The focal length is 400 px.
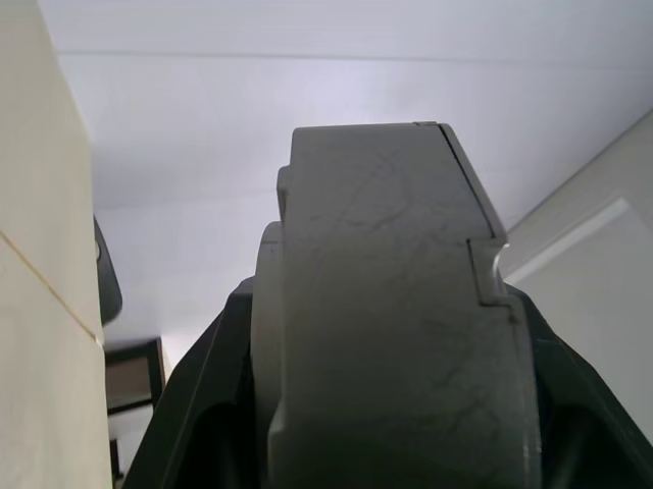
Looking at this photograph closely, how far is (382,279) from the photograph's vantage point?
0.062 metres

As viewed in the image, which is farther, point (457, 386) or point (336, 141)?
point (336, 141)

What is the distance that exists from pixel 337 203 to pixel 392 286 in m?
0.018

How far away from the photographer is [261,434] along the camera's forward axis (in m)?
0.063

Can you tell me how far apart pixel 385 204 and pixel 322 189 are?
0.011 metres

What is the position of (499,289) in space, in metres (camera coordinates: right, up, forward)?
(0.028, -0.007, 0.064)

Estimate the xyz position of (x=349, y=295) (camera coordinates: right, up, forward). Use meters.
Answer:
(0.003, -0.007, 0.061)

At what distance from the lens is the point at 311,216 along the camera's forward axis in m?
0.068

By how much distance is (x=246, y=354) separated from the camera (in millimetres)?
66

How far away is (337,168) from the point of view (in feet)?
0.246

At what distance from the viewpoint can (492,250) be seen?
0.064 m

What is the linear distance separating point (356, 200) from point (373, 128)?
2.2 cm

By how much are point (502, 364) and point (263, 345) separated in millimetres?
37

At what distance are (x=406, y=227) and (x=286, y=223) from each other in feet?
0.066

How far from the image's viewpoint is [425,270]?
0.062m

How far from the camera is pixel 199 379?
0.205 feet

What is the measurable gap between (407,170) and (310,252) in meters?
0.025

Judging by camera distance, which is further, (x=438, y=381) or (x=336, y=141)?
(x=336, y=141)

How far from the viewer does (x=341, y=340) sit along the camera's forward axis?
5.9cm

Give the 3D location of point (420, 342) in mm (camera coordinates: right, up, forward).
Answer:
(14, -14, 58)

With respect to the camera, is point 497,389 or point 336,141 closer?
point 497,389
